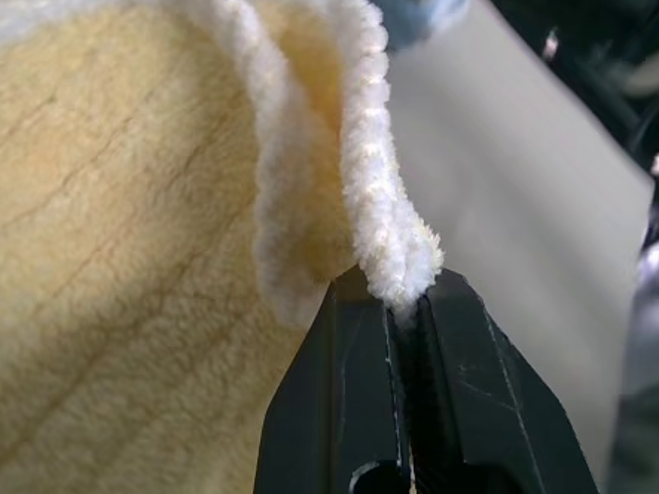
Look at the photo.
The depth offset of the point at column 458, row 151 relative to the point at column 445, row 408 is 27.7 centimeters.
The estimated depth of the point at column 582, row 110 from the camera is 55.7 centimeters.
The range from the camera to the point at column 94, row 457 is 9.2 centimeters.
Relative to the camera, the point at column 311, row 429 sits at a depth of 6.3 centimeters.
The point at column 283, row 223 lies at roughly 10.1 centimeters from the camera.
The camera's distance to the point at column 638, row 207 comes out to 51.4 centimeters.
Measured in 3D, the distance from the point at column 94, row 457 to the point at column 445, row 408 is 5.9 centimeters.
